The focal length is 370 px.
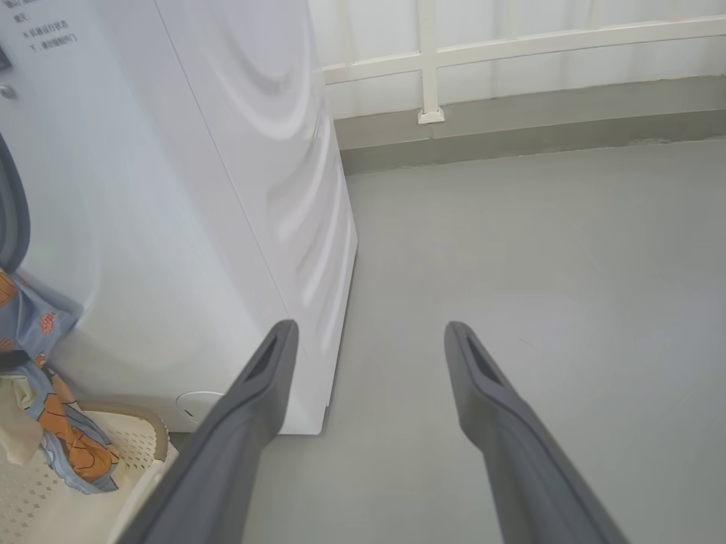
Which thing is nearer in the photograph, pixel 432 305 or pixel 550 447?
pixel 550 447

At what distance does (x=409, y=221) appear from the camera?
2.817 feet

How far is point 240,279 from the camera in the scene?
303 mm

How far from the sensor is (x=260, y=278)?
0.33 m

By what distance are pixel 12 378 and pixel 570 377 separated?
0.65m

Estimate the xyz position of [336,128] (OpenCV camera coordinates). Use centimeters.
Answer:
(-8.1, -43.7, 117.2)

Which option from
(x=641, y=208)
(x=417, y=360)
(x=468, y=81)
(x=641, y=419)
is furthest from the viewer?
(x=468, y=81)

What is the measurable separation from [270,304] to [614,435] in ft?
1.41

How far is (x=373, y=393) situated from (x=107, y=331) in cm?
33.8

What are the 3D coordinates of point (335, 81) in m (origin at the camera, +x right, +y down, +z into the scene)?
(-0.078, -0.527, 1.073)

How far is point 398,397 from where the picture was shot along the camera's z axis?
517mm

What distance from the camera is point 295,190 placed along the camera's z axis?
43.8 cm

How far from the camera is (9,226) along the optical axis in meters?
0.30

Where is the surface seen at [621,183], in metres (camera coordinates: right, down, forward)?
(0.571, -0.195, 0.835)

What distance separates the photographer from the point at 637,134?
943mm

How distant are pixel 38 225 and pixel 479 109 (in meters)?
1.09

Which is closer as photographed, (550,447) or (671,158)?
(550,447)

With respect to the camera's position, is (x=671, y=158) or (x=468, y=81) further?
(x=468, y=81)

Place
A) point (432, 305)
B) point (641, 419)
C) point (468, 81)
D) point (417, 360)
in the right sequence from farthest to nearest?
point (468, 81) → point (432, 305) → point (417, 360) → point (641, 419)

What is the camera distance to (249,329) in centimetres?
32.8

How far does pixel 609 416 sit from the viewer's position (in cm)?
44.6

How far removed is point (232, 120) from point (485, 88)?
1.05 meters

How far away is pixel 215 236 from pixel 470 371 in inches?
9.18
